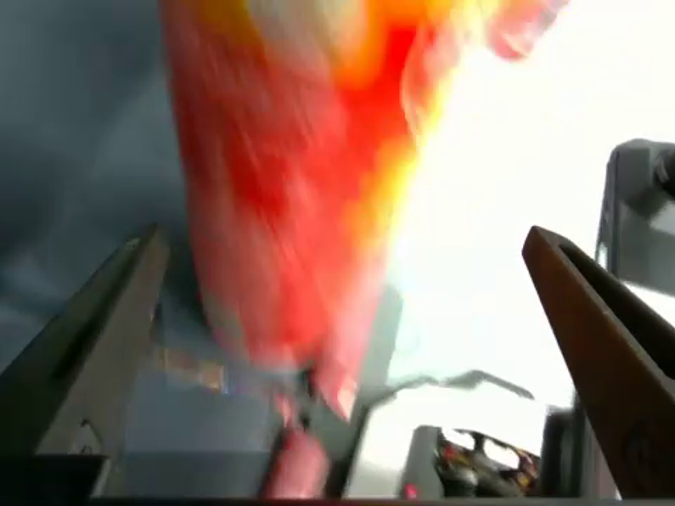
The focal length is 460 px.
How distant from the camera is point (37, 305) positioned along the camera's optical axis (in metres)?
0.20

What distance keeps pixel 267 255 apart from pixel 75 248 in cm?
12.7

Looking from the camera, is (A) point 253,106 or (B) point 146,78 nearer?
(A) point 253,106

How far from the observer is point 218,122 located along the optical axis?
0.10 meters

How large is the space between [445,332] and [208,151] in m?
1.23

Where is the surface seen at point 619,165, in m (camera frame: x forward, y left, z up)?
(0.532, -0.311, 0.097)

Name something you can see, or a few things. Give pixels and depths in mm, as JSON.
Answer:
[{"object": "can", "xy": [286, 211], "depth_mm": 121}]

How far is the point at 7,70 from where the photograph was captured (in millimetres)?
252

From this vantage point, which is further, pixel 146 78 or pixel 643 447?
pixel 146 78

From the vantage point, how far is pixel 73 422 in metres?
0.07

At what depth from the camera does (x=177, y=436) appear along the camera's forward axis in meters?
0.18

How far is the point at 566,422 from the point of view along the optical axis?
18.94 inches

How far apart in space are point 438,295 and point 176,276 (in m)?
1.16

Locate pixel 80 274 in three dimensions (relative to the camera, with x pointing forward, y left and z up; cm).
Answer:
(20.5, 11.7, -1.0)

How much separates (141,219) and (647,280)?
18.24 inches

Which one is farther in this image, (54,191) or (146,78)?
(146,78)

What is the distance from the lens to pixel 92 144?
0.24 metres

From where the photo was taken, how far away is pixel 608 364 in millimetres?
97
